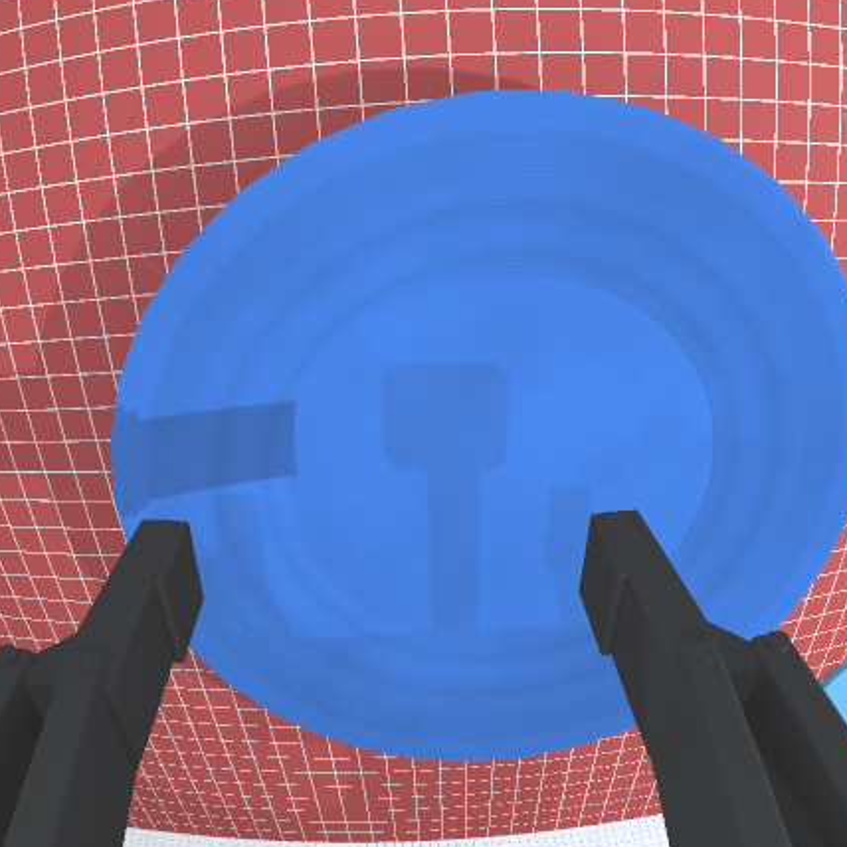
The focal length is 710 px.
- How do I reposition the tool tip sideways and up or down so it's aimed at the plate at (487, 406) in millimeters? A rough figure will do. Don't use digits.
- Right twenty-nine millimetres, up eleven millimetres.
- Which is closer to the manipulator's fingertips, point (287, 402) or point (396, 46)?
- Point (287, 402).
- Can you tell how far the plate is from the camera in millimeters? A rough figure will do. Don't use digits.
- Two hundred two millimetres.
